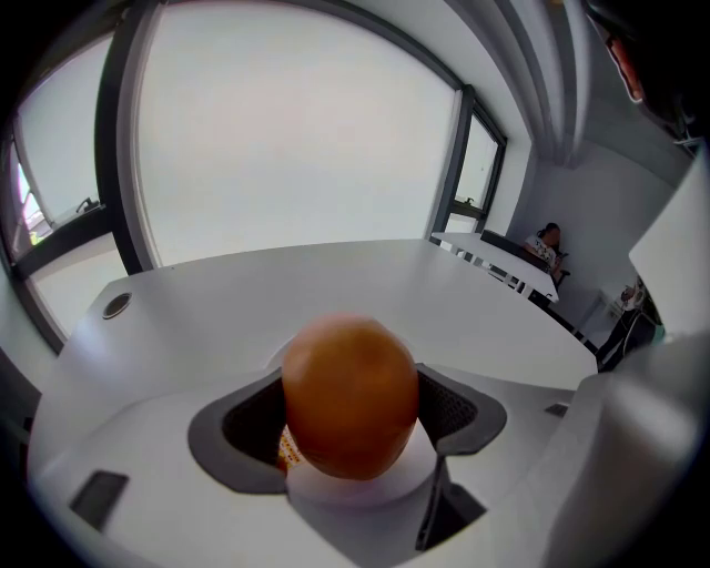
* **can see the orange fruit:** yes
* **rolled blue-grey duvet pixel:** not in the image
